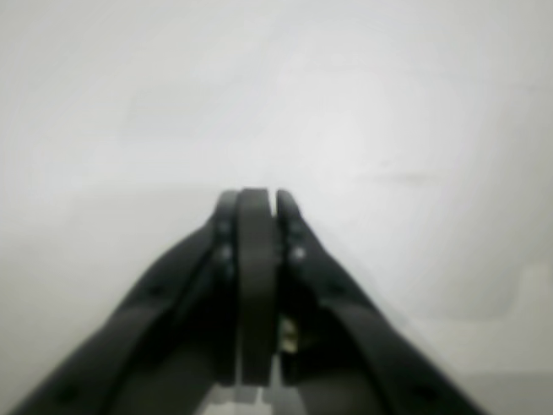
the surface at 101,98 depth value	153 mm
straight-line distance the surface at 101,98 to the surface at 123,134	15 mm
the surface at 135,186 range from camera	146 mm
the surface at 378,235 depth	145 mm
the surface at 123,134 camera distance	150 mm
